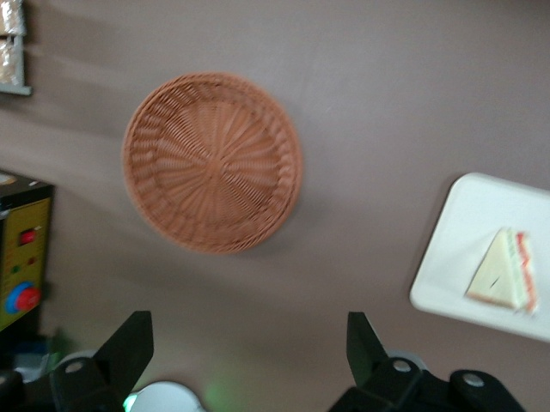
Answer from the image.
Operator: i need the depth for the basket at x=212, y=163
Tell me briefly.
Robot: In camera coordinates, the basket at x=212, y=163 has a depth of 57cm.
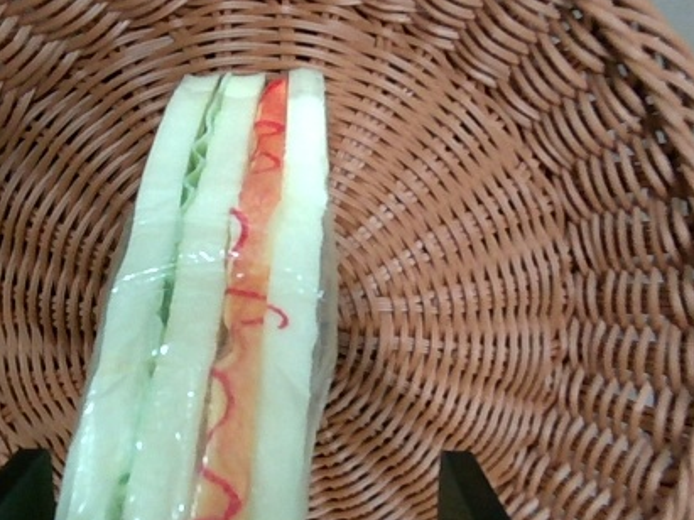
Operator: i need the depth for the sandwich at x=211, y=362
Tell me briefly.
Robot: In camera coordinates, the sandwich at x=211, y=362 has a depth of 14cm.
